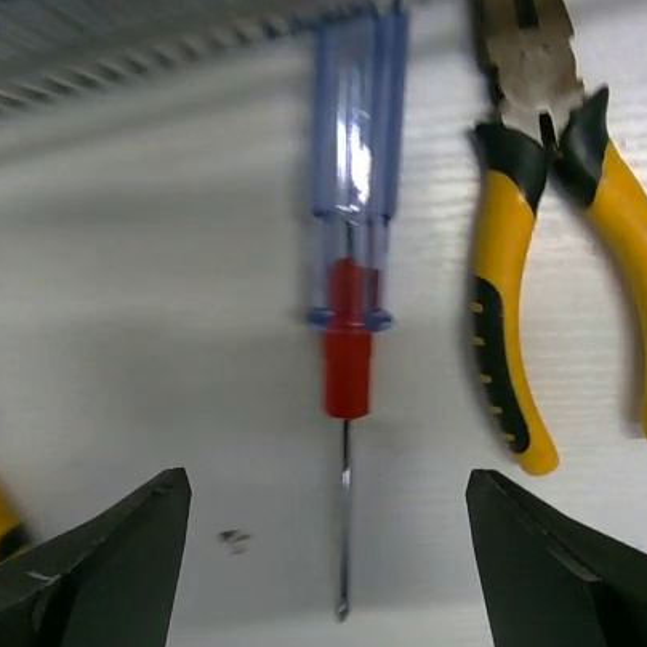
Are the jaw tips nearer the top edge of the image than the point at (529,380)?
No
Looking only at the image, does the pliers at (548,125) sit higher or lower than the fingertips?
Higher
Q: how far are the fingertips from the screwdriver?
About 0.109 metres
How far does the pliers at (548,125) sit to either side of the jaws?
0.056 metres right
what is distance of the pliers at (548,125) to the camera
About 0.155 metres
